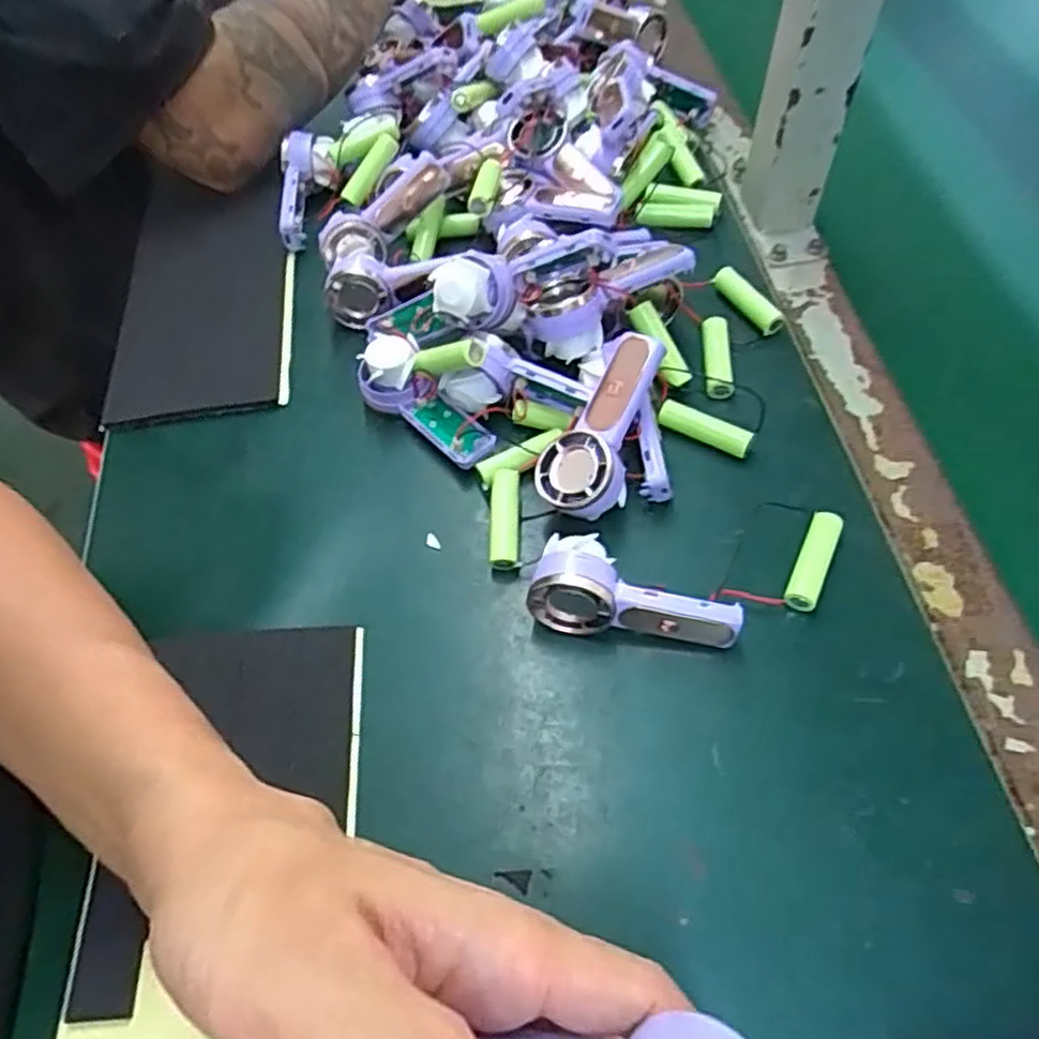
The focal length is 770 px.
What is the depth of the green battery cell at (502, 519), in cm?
38.7
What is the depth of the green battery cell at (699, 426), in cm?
41.3
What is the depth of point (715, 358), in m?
0.427
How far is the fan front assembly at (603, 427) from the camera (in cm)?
38.3
